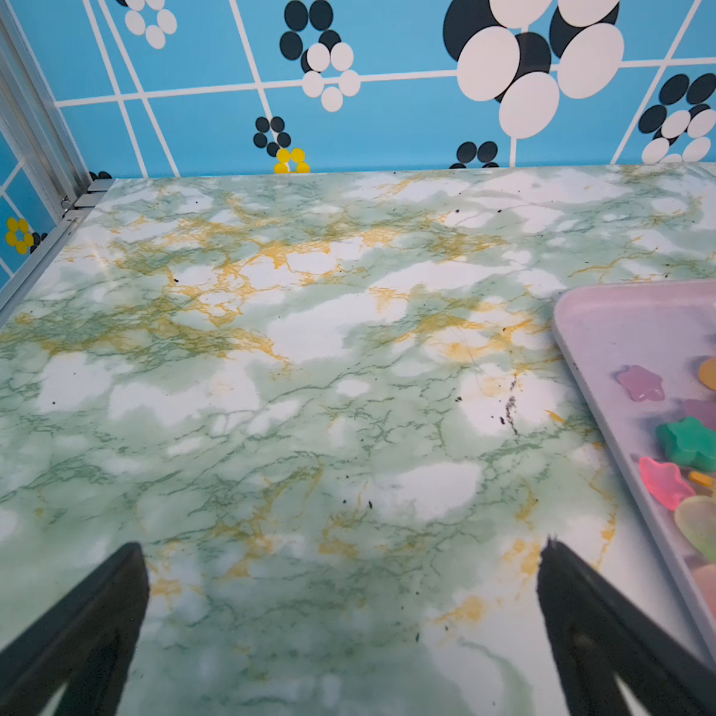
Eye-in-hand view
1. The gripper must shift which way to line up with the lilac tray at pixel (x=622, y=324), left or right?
Right
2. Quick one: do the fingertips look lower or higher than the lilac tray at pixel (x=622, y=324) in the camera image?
Lower
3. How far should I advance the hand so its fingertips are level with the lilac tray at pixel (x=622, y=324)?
Around 161 millimetres
